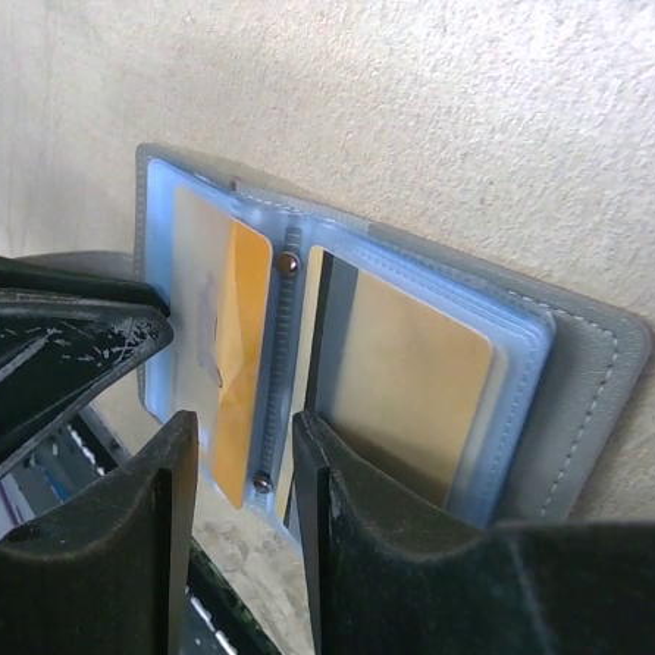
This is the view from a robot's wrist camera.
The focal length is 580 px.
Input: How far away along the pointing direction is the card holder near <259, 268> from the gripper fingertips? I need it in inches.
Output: 1.0
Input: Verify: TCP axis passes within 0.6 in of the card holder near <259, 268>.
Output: no
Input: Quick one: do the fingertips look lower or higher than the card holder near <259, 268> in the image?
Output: lower
